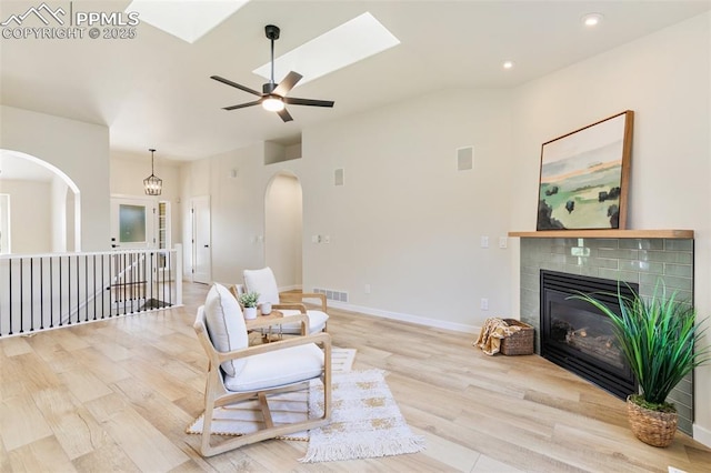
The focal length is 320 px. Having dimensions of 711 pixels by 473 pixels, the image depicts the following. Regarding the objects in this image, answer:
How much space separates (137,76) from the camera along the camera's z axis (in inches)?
144

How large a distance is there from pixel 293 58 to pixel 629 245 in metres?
3.72

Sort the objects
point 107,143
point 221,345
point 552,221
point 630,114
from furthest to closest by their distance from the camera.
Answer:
1. point 107,143
2. point 552,221
3. point 630,114
4. point 221,345

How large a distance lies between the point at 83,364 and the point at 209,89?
334 centimetres

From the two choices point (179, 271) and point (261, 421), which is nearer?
point (261, 421)

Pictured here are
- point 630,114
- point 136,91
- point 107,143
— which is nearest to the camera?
point 630,114

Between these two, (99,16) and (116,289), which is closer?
(99,16)

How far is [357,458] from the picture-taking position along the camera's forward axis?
1796 millimetres

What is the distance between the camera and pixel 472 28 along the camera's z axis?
8.94 ft

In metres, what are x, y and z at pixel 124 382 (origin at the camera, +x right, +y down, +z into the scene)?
(-1.93, 1.22, 2.66)

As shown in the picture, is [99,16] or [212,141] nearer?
[99,16]

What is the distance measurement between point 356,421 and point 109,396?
1.91 meters

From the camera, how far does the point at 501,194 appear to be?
149 inches

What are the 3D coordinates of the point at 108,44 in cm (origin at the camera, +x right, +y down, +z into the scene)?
(-235, -182, 302)

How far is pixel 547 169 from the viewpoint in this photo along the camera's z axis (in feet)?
10.7

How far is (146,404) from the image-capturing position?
2.33 metres

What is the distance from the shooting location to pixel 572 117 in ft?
10.1

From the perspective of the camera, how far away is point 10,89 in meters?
3.90

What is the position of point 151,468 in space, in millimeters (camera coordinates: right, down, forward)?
(-1096, 1246, 1711)

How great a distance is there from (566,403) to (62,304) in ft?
22.3

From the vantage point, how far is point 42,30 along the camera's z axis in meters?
2.83

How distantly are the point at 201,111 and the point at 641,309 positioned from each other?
5.58m

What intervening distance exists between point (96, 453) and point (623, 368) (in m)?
3.67
